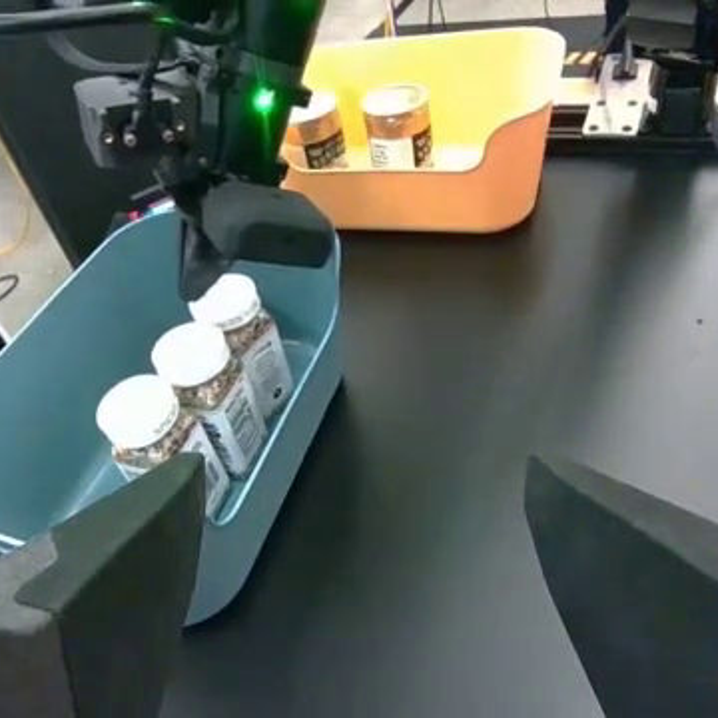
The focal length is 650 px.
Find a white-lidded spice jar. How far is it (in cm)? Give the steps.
Position in the image: (194, 361)
Opposite edges: (193, 412), (245, 375)
Apparent size = sqrt((245 - 193)^2 + (412 - 375)^2) = 64 px
True size: about 4.1 cm
Distance from the camera = focal length * true size / apparent size = 650 * 4.1 / 64 = 41.6 cm
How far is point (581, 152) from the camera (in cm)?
64.8
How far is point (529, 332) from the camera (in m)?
0.493
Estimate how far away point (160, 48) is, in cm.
31.4
